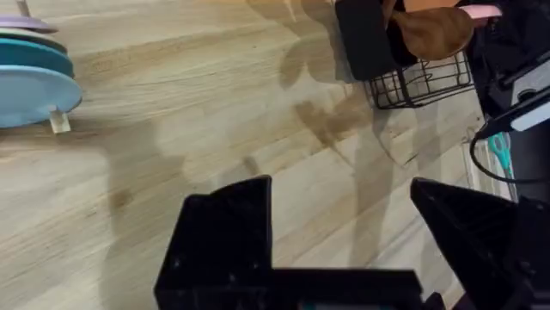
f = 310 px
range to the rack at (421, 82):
27.5 in
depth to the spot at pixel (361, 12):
19.1 in
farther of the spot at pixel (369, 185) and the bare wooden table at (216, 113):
the spot at pixel (369, 185)
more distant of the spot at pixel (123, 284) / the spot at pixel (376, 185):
the spot at pixel (376, 185)
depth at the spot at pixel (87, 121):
14.1 in
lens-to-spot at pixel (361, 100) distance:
23.4 in
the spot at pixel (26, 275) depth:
12.6 in
